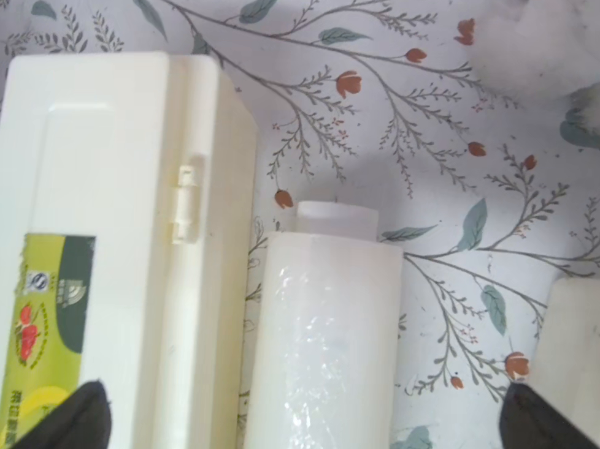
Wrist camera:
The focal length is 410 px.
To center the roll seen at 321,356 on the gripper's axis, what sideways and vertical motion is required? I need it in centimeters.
0.6 to the right / 5.1 down
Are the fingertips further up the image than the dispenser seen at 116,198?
No.
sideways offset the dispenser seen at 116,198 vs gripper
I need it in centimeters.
7.4 to the left
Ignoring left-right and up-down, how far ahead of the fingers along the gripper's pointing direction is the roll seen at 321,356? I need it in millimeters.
60
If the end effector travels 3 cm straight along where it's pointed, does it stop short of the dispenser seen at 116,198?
Yes.
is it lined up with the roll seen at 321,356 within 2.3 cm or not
No.
